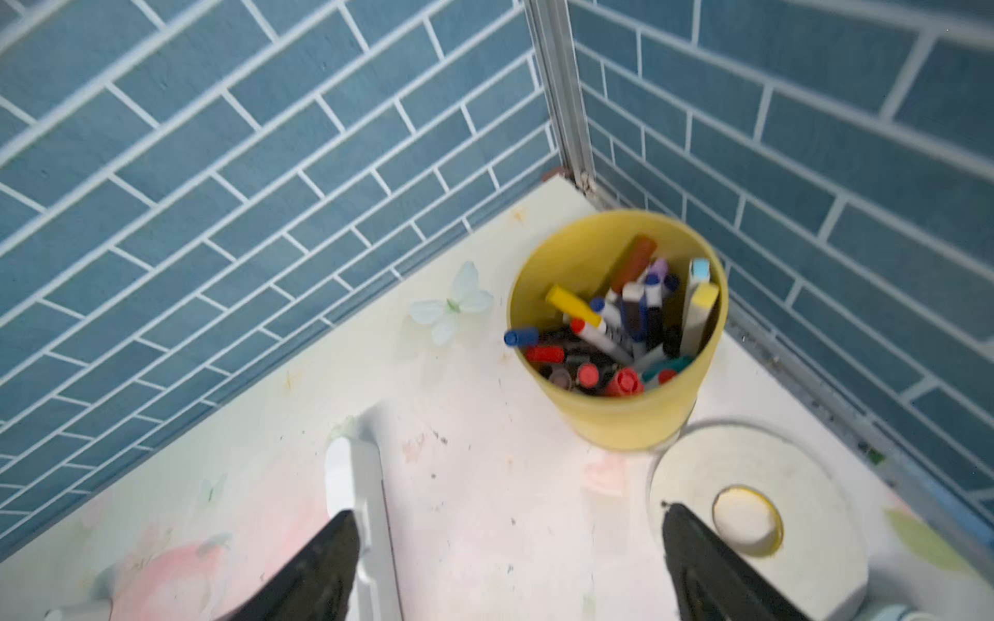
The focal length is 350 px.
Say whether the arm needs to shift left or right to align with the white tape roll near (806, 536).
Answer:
right
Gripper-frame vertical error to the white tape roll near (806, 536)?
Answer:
down by 13.3 centimeters
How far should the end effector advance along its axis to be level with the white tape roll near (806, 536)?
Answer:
about 8.5 centimeters
